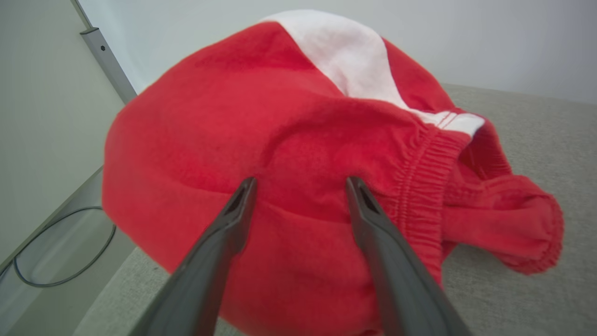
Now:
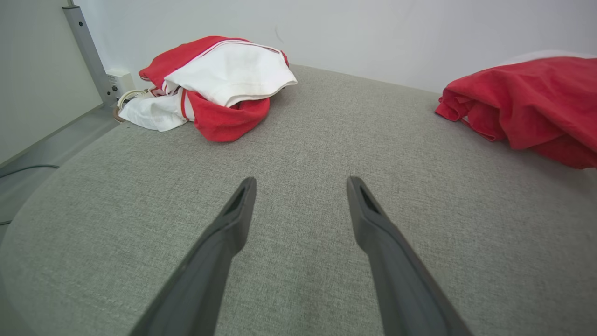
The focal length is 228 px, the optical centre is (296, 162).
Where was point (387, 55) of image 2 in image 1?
[500, 37]
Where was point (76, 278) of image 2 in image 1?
out of view
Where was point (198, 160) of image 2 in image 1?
out of view
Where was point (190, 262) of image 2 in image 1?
on the gripper
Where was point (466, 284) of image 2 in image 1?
out of view
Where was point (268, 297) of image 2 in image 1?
out of view
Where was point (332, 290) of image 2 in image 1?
out of view
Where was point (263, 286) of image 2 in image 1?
out of view
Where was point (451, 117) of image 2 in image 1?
out of view
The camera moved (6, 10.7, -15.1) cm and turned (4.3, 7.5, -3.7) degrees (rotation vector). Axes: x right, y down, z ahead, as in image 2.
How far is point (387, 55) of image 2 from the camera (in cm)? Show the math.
In image 1: (500, 37)
Lens distortion: too large to triangulate
Depth ≈ 52.0 cm
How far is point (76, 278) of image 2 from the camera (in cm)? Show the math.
In image 1: out of view, so can't triangulate
Depth ≈ 14.6 cm
